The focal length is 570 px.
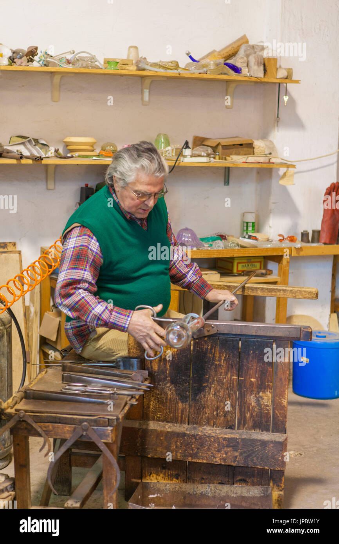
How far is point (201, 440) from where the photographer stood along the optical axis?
2.40 meters

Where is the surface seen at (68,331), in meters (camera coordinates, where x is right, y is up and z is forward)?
(-0.44, -0.26, 2.49)

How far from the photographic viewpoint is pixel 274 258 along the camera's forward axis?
4414 mm

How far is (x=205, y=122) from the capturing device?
4.51m

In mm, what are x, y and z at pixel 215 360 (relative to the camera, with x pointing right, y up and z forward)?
(193, -370, 2375)

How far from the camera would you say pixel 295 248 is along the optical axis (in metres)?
4.35

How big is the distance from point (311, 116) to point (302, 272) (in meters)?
1.27

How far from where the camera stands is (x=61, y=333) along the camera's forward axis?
394 cm

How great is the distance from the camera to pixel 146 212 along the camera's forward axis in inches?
97.7

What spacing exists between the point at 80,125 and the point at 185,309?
1.64 m

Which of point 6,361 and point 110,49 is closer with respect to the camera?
point 6,361

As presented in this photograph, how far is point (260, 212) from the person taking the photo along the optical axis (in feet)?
15.6

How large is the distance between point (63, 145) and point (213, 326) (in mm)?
2385

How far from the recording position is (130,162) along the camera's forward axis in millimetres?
2371

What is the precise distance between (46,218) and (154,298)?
1935 millimetres

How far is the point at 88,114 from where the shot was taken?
13.8ft

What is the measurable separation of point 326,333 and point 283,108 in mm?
1782

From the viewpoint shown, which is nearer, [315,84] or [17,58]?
[17,58]

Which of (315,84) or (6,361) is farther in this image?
(315,84)

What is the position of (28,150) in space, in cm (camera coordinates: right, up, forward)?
(-95, 82, 383)

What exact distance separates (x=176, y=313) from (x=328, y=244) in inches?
78.7
